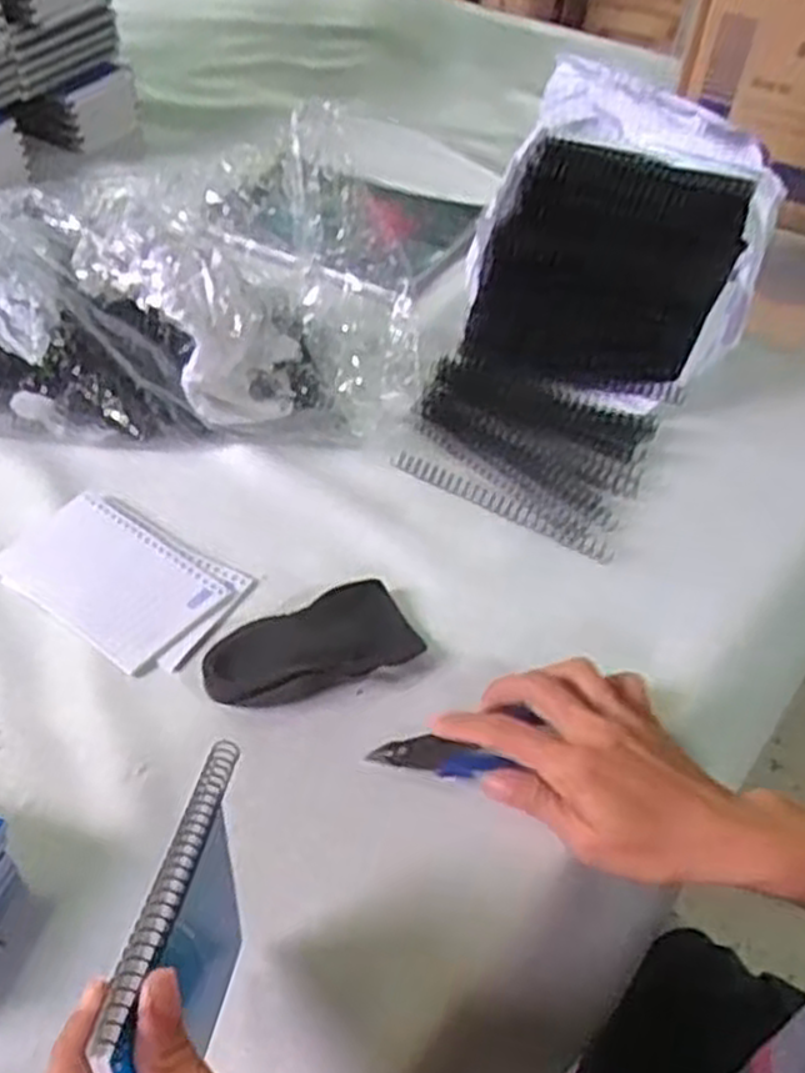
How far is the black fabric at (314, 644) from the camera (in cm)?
53.0
